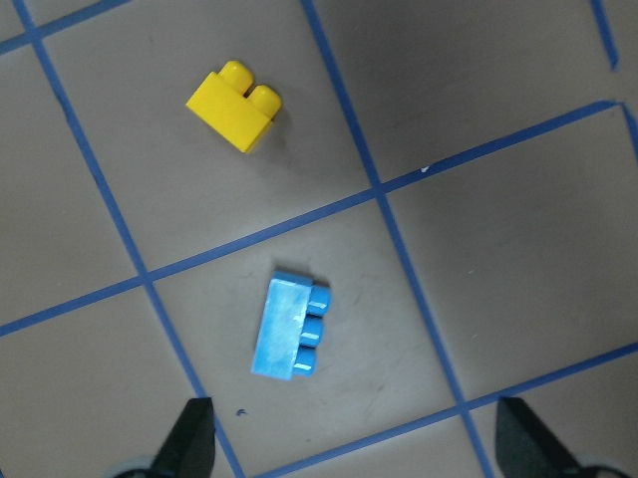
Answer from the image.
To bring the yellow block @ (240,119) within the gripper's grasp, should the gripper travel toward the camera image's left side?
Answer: Yes
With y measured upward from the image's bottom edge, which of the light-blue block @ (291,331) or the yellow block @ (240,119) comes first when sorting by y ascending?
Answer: The light-blue block
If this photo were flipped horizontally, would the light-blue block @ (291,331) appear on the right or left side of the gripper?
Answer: Right
